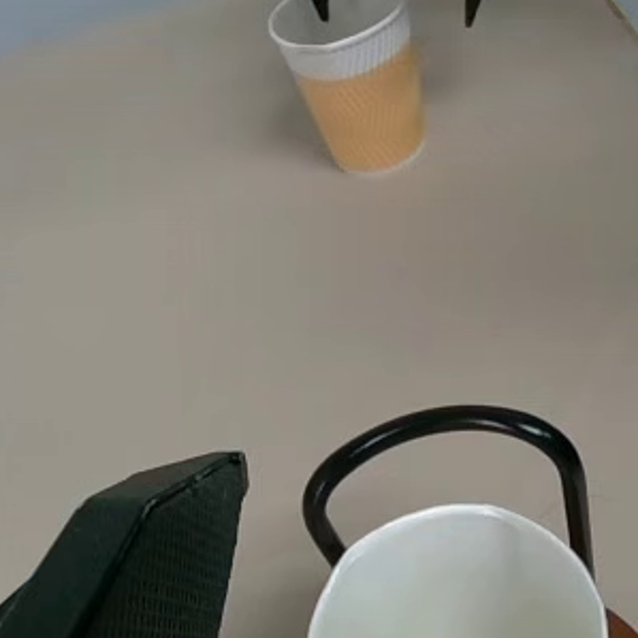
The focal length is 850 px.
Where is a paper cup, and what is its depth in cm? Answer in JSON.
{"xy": [355, 65], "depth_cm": 39.1}
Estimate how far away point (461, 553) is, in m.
0.216
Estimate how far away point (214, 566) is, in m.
0.094
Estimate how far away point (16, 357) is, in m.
0.421
